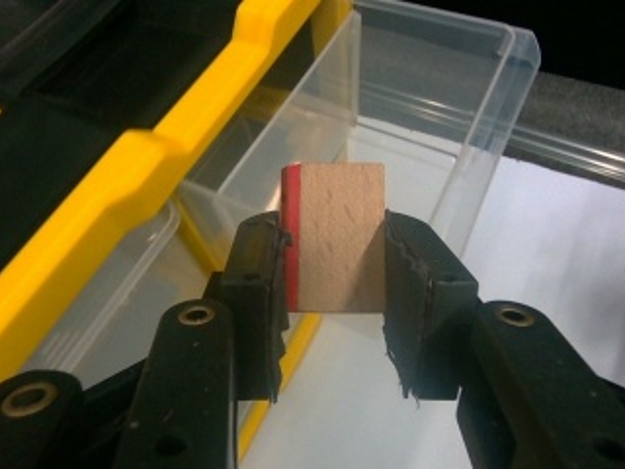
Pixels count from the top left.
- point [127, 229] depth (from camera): 13.2 cm
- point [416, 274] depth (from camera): 7.9 cm
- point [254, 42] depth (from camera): 17.4 cm
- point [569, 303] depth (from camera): 40.8 cm
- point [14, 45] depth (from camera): 18.3 cm
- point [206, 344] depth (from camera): 6.3 cm
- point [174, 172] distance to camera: 14.5 cm
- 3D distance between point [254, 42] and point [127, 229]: 9.5 cm
